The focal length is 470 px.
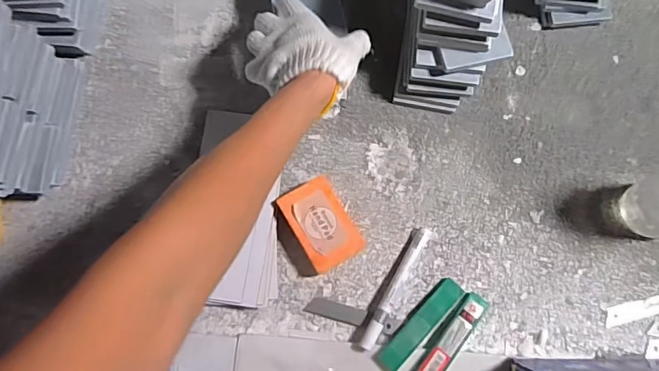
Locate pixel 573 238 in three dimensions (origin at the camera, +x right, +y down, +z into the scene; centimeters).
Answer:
(28.2, 6.1, 52.8)

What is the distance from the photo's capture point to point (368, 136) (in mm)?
555

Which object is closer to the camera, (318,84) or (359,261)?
(318,84)

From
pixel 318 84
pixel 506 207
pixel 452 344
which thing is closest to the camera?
pixel 318 84

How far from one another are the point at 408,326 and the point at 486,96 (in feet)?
0.955

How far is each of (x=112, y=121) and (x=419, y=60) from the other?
36.6 centimetres

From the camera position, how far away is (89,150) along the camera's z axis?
558mm

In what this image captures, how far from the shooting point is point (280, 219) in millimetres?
524

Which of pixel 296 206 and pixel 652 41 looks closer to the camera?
pixel 296 206

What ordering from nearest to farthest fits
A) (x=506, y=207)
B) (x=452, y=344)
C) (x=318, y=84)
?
(x=318, y=84) → (x=452, y=344) → (x=506, y=207)

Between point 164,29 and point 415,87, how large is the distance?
1.057 ft

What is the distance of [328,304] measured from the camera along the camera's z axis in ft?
1.685

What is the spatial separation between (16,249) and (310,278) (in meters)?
0.329

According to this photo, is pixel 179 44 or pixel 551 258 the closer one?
pixel 551 258

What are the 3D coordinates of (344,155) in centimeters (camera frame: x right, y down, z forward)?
(1.8, -3.5, 55.0)

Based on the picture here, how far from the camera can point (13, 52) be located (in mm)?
453

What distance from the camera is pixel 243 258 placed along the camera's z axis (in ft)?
1.649

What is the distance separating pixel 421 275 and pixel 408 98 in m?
0.210

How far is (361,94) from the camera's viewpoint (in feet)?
1.848

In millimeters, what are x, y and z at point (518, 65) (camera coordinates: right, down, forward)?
(235, -149, 568)

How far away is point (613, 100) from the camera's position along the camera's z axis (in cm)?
56.5

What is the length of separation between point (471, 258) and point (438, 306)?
2.71 inches

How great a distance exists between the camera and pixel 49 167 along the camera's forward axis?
525 millimetres
